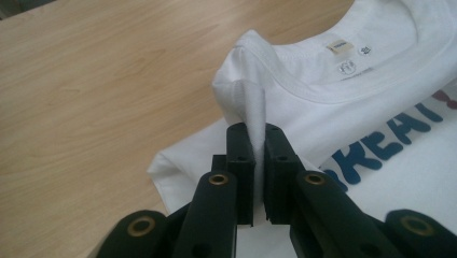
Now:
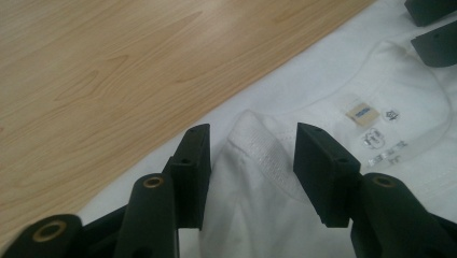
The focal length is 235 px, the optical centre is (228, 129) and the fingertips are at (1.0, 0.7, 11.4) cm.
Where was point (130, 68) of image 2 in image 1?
[167, 58]
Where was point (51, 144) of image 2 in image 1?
[111, 102]
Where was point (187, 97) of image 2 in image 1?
[205, 79]
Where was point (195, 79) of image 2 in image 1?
[212, 68]
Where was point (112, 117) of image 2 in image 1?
[154, 88]
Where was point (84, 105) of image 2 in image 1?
[134, 80]
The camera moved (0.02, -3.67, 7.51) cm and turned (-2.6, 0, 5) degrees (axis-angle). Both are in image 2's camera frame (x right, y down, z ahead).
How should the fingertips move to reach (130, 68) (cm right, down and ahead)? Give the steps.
Match in image 1: (167, 58)
Lens distortion: small
Without the rotation = (167, 58) rotated by (2.6, 0, -5) degrees = (160, 52)
Disparity in x = 160 - 130 = 30 px
Pixels from centre = 160 - 228 = -68 px
Depth = (focal length × move right - pixels from centre × move ahead) / disparity = (235 × 0.02 - (-68) × 7.51) / 30 = (4.7 - (-510.68)) / 30 = 515.38 / 30 = 17.2 cm
Right of the camera = (x - centre x) × depth / focal length = (130 - 228) × 17.2 / 235 = -7.2 cm
Down from the camera = (y - centre y) × depth / focal length = (68 - 129) × 17.2 / 235 = -4.5 cm
From the fingertips = (right, down, depth) - fingertips = (-7.2, -4.5, 17.2) - (1.0, 0.7, 11.4) = (-8.2, -5.2, 5.8) cm
If I closed now, would that point be between the fingertips? no
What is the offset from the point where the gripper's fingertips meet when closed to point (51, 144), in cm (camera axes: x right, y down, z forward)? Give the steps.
Match in image 1: (111, 102)
Lens distortion: small
Without the rotation = (111, 102) rotated by (2.6, 0, -5) degrees = (108, 102)
Disparity in x = 108 - 51 = 57 px
Pixels from centre = 108 - 228 = -120 px
Depth = (focal length × move right - pixels from centre × move ahead) / disparity = (235 × 0.02 - (-120) × 7.51) / 57 = (4.7 - (-901.2)) / 57 = 905.9 / 57 = 15.9 cm
Right of the camera ≈ -12.2 cm
Down from the camera ≈ 1.1 cm
From the fingertips = (right, down, depth) - fingertips = (-12.2, 1.1, 15.9) - (1.0, 0.7, 11.4) = (-13.2, 0.4, 4.5) cm
If I closed now, would that point be between the fingertips? no
